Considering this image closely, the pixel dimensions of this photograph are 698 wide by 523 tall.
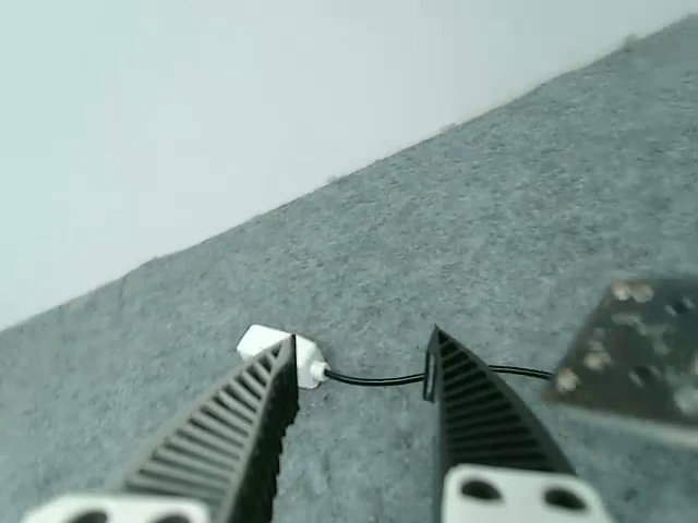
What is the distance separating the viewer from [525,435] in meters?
0.086

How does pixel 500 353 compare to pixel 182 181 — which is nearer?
pixel 500 353

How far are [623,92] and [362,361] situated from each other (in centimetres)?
33.7

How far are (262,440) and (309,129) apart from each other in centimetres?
37.2

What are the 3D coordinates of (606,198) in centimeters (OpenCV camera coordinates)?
(17.9, -4.4, 34.0)

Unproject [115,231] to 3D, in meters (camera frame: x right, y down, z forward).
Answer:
(-0.200, -0.027, 0.427)

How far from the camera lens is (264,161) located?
1.424 ft

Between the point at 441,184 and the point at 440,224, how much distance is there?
5.3 centimetres

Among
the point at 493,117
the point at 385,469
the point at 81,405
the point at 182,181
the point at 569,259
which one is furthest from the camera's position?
the point at 493,117

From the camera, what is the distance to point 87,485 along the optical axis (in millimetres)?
290

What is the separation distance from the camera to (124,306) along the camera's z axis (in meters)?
0.413

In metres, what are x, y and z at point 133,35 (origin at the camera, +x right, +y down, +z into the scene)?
(-0.152, -0.161, 0.351)

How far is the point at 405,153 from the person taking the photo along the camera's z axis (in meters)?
0.466

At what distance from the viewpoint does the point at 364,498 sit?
23.8 cm

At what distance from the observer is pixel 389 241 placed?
377 millimetres

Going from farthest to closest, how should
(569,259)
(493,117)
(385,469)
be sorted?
1. (493,117)
2. (569,259)
3. (385,469)

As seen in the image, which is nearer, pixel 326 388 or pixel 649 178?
pixel 326 388

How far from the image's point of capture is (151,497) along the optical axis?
74 millimetres

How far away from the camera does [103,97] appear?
36.7 centimetres

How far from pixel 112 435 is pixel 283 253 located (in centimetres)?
17.7

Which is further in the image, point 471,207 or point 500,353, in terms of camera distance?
point 471,207

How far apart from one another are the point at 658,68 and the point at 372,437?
0.418 m

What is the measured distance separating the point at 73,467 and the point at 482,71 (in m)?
0.447
